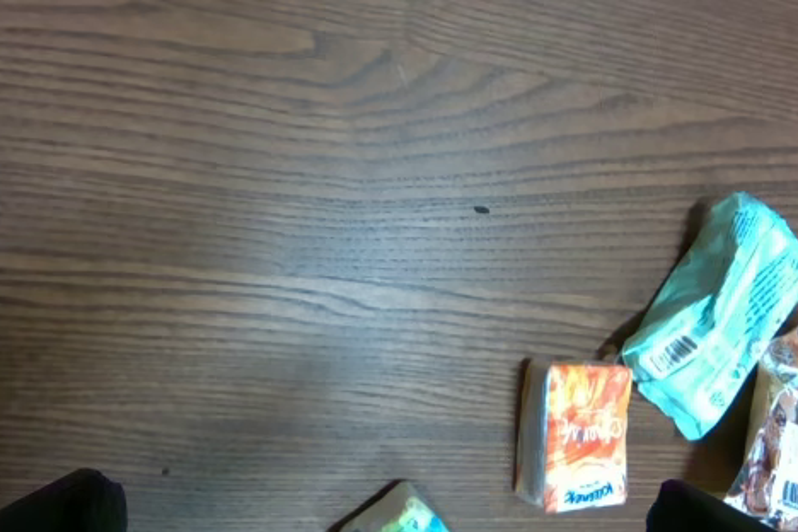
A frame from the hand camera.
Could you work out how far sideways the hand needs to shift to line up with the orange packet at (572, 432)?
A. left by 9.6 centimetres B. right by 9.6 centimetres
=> B.
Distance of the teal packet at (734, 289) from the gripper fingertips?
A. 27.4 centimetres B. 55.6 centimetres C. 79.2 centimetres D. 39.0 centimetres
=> A.
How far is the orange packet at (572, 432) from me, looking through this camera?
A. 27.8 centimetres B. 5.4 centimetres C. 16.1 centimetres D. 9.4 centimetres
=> A.
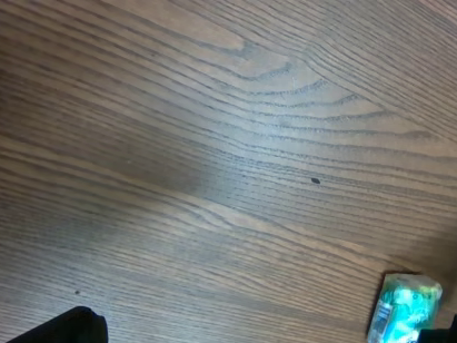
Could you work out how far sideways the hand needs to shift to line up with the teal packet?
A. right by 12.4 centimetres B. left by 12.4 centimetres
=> A.
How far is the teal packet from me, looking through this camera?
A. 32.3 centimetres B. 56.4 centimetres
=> A.
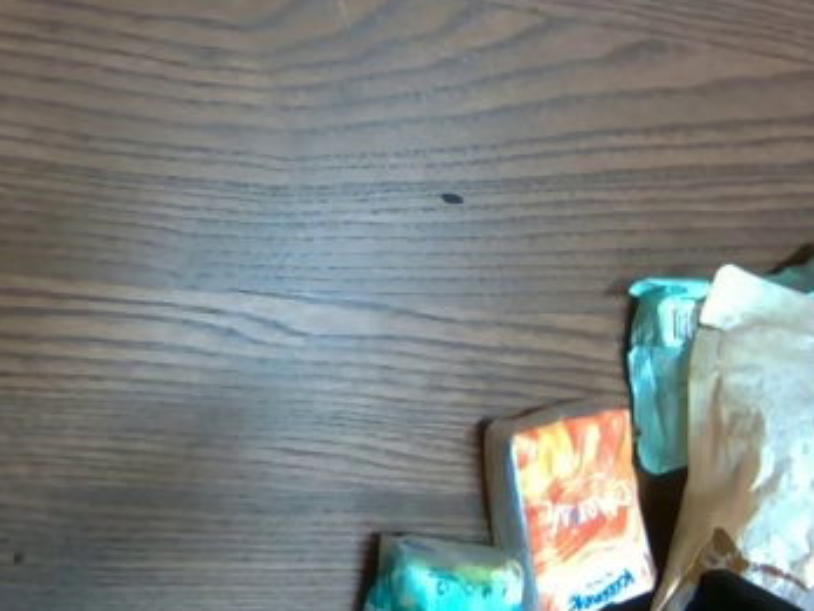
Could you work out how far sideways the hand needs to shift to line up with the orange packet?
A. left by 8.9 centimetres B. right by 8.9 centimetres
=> B.
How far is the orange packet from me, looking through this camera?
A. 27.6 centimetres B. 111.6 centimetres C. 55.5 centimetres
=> A.
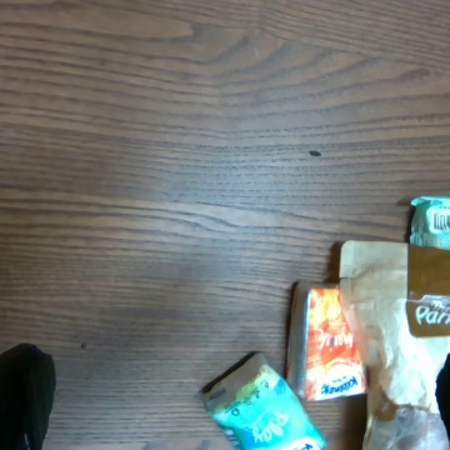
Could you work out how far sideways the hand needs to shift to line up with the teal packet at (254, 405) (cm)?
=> right by 0.8 centimetres
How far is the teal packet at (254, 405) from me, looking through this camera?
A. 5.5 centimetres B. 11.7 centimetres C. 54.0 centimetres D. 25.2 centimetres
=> D.
